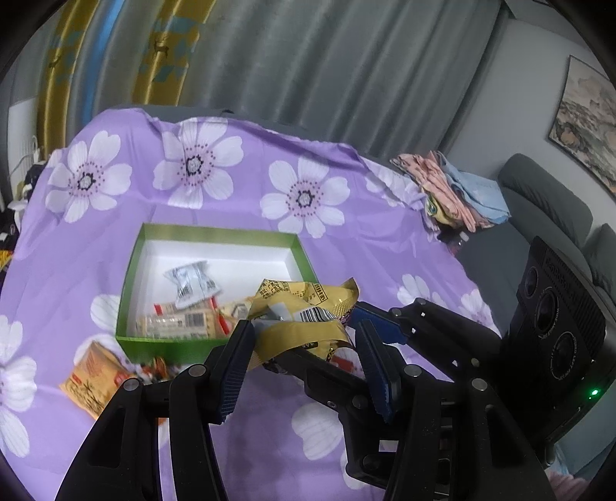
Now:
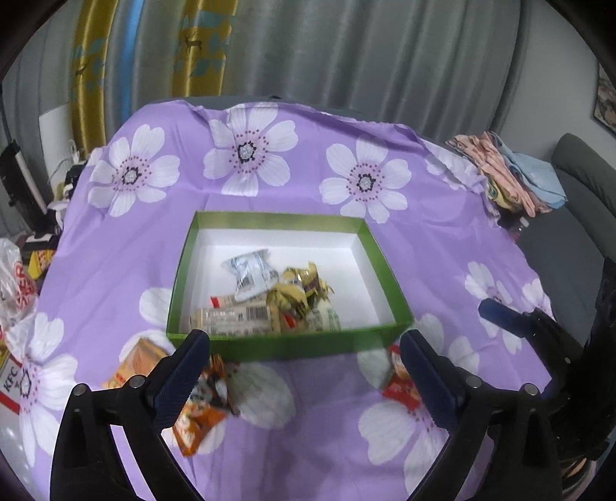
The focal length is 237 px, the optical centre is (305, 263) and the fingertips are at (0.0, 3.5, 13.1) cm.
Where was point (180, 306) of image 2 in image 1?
[127, 311]
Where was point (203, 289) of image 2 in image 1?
[147, 297]
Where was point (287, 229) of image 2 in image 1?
[225, 242]
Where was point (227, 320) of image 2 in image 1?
[168, 326]
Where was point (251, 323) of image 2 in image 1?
[189, 329]
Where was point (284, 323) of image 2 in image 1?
[219, 330]
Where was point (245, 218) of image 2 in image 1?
[186, 231]
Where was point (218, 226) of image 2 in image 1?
[162, 238]
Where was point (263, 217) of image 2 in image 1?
[204, 231]
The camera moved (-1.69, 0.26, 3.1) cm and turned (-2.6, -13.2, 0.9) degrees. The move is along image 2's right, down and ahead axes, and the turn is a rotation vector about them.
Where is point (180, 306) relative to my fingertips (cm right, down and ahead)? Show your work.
Match in image 1: (127, 311)
Lens distortion: too large to triangulate
Depth ≈ 23.7 cm
Right of the camera ≈ -14.1 cm
Down from the camera ≈ 4.8 cm
Offset = (right, down, depth) − fingertips = (-14.1, 4.8, 23.7) − (0.0, 3.5, 13.1) = (-14.1, 1.3, 10.6) cm
Between the fingers? no
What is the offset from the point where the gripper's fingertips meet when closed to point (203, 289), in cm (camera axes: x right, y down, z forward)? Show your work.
Match in image 1: (147, 297)
Lens distortion: too large to triangulate
Depth ≈ 30.7 cm
Right of the camera ≈ -14.2 cm
Down from the camera ≈ 3.7 cm
Offset = (right, down, depth) − fingertips = (-14.2, 3.7, 30.7) − (0.0, 3.5, 13.1) = (-14.2, 0.2, 17.6) cm
Between the fingers? no
